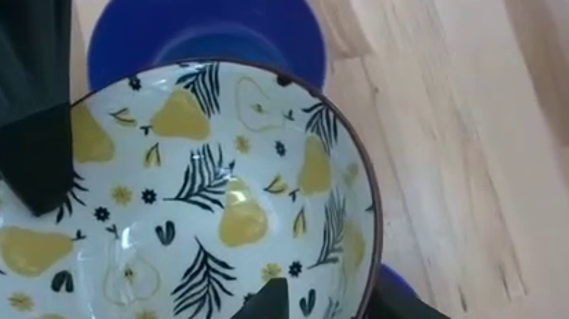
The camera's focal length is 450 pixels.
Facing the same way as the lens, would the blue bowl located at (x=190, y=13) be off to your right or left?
Left.
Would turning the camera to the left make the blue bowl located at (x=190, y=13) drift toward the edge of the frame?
No.
